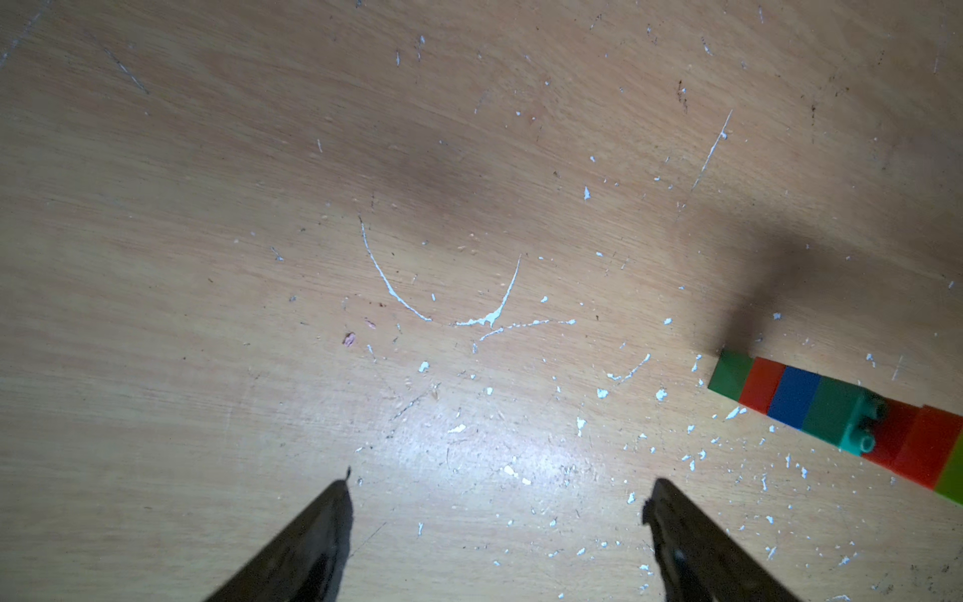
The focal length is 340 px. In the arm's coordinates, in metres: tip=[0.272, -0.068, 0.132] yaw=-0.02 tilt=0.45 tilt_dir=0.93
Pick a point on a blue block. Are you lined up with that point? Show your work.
Blue block: at (794, 396)
Going straight down, the gripper lands at: (436, 364)
Error right in the picture: about 0.199 m
Error up in the picture: about -0.012 m
Picture right, in the arm's axes = (cos(yaw), sin(yaw)) = (cos(-0.02), sin(-0.02)) = (1.000, -0.020)
Picture up, in the arm's axes = (-sin(yaw), cos(yaw)) = (0.020, 1.000)
Move = error right * picture right + error up * picture up = 0.199 * (1.000, -0.020) + (-0.012) * (0.020, 1.000) = (0.199, -0.016) m
Goal = tip + move = (0.272, -0.068) + (0.199, -0.016) = (0.471, -0.084) m
Length of the move = sqrt(0.199^2 + (-0.016)^2) = 0.200 m
Lined up (within 0.02 m)? 0.200 >= 0.02, so no
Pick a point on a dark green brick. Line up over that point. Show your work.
Dark green brick: at (734, 366)
Going straight down, the gripper lands at: (436, 364)
Error right in the picture: about 0.220 m
Error up in the picture: about -0.012 m
Picture right, in the arm's axes = (cos(yaw), sin(yaw)) = (cos(-0.02), sin(-0.02)) = (1.000, -0.020)
Picture up, in the arm's axes = (-sin(yaw), cos(yaw)) = (0.020, 1.000)
Move = error right * picture right + error up * picture up = 0.220 * (1.000, -0.020) + (-0.012) * (0.020, 1.000) = (0.220, -0.016) m
Goal = tip + move = (0.272, -0.068) + (0.220, -0.016) = (0.492, -0.084) m
Length of the move = sqrt(0.220^2 + (-0.016)^2) = 0.221 m
Lined up already (within 0.02 m)? 0.221 >= 0.02, so no
